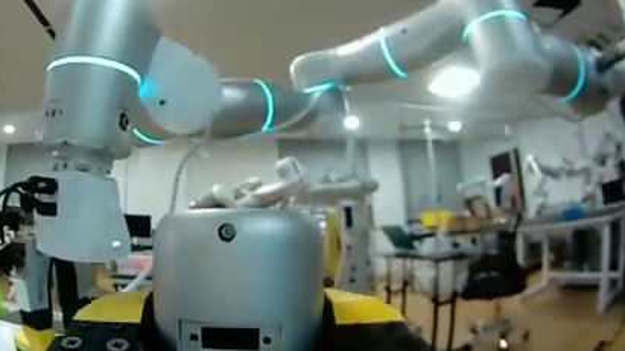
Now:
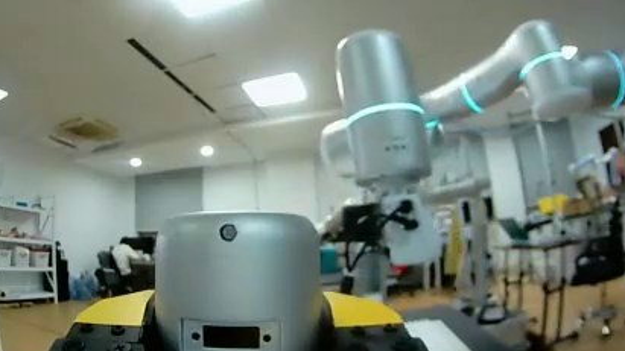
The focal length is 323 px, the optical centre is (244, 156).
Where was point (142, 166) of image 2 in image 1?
[14, 134]
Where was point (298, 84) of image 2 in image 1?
hidden
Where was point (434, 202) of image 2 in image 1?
[313, 201]
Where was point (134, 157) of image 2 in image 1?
[8, 123]
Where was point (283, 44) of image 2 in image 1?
[175, 17]
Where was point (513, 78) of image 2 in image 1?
[452, 35]
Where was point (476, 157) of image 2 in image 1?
[361, 163]
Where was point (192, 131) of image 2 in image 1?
hidden
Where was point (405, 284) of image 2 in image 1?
hidden
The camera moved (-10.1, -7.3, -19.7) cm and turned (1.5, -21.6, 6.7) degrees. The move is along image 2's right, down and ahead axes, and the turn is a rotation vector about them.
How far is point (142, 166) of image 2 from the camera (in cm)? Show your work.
In image 1: (14, 134)
Lens distortion: too large to triangulate
Depth by eye ≈ 557.7 cm
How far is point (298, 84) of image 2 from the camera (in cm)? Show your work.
In image 1: hidden, so can't triangulate
Depth by eye ≈ 342.2 cm
